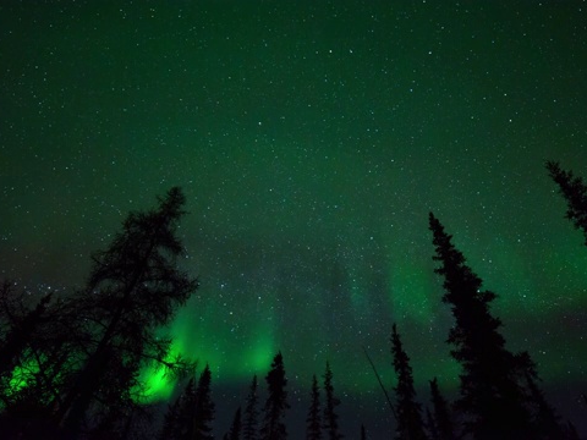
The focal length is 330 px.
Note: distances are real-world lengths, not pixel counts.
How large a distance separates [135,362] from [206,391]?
2929 centimetres

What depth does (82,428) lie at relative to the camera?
8.35 m

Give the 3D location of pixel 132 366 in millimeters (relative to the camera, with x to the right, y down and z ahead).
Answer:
(-4375, 4037, 9497)

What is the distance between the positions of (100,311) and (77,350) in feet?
3.62

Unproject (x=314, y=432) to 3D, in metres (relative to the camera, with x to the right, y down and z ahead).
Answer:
(3.08, 27.66, 43.06)

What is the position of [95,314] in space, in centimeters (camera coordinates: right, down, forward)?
(-545, 265, 968)

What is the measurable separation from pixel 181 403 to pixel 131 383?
126 feet

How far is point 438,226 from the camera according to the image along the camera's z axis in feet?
66.1

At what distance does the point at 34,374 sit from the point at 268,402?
31586 millimetres

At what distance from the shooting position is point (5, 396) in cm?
756

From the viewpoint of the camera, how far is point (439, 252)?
757 inches

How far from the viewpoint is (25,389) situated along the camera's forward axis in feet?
25.7

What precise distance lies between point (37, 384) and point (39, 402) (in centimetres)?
44

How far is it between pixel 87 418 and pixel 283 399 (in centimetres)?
2991

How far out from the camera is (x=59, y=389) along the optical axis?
8303 mm

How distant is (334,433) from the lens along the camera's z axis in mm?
41232

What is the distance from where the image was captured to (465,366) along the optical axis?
637 inches

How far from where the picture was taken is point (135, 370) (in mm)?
9468
